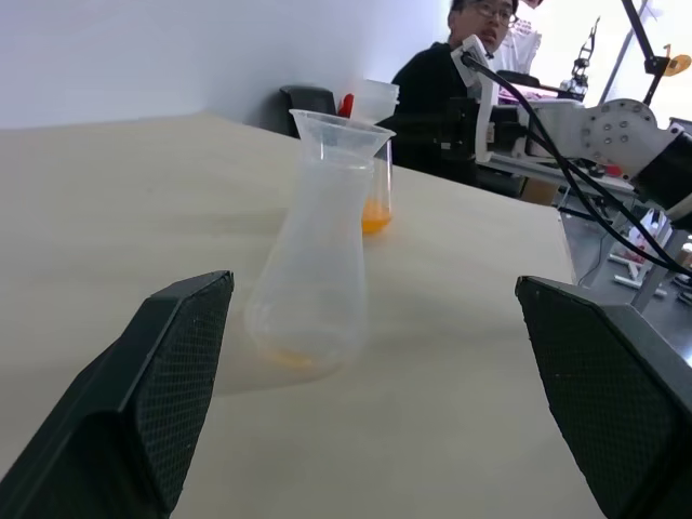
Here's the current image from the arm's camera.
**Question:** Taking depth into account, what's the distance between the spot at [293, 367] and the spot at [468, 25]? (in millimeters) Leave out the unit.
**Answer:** 1238

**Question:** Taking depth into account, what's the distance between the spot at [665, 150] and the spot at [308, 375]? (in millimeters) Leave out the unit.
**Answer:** 348

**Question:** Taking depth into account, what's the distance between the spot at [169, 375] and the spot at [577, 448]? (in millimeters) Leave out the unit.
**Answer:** 72

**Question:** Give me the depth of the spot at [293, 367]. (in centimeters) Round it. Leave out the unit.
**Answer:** 28

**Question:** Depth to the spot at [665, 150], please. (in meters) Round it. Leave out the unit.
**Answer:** 0.36

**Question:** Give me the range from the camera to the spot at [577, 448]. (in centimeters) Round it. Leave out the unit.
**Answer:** 8

